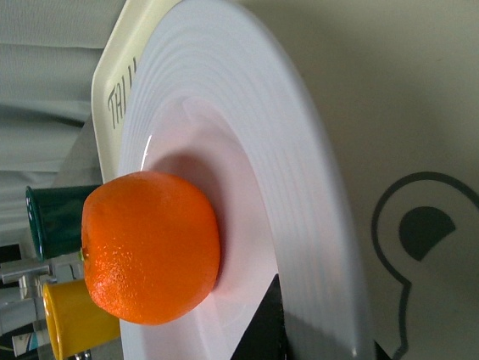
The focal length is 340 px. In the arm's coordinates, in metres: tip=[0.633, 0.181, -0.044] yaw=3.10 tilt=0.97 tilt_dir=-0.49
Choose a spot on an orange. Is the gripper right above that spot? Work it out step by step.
Orange: at (151, 241)
Spot straight below the gripper: (346, 266)
Gap right in the picture ≈ -0.061 m
Gap up in the picture ≈ 0.001 m
Picture right, in the arm's axes = (cos(yaw), sin(yaw)) = (cos(3.10), sin(3.10)) = (-0.999, 0.042)
Picture up, in the arm's axes = (-sin(yaw), cos(yaw)) = (-0.042, -0.999)
Move = gap right × picture right + gap up × picture up = -0.061 × (-0.999, 0.042) + 0.001 × (-0.042, -0.999) = (0.061, -0.004) m
Target = tip + move = (0.633, 0.181) + (0.061, -0.004) = (0.694, 0.177) m
Distance to move = √(0.061² + (-0.004)²) = 0.061 m
Lined up (within 0.02 m)? 0.061 ≥ 0.02, so no
